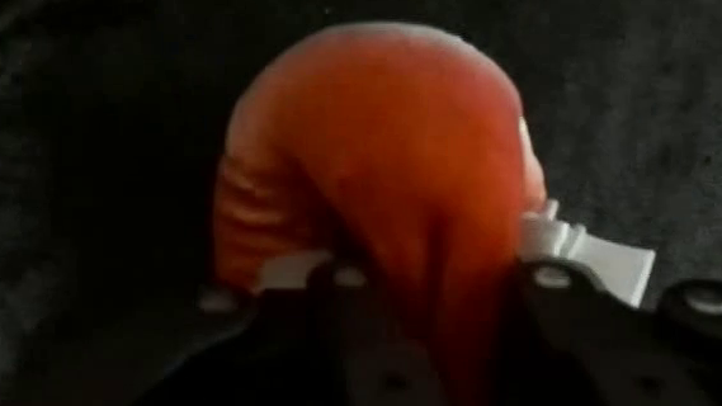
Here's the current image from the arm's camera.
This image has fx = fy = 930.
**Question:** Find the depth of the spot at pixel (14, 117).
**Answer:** 20.0 centimetres

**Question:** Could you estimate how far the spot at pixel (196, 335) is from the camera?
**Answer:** 11.6 centimetres

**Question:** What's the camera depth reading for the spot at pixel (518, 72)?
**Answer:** 24.1 centimetres

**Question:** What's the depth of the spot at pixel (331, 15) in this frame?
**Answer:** 21.9 centimetres

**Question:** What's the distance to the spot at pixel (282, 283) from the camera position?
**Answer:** 13.1 centimetres

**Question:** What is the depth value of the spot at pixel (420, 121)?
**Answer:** 13.9 centimetres

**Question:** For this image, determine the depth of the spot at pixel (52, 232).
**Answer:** 21.2 centimetres

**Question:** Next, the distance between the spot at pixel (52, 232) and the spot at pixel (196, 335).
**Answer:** 10.9 centimetres

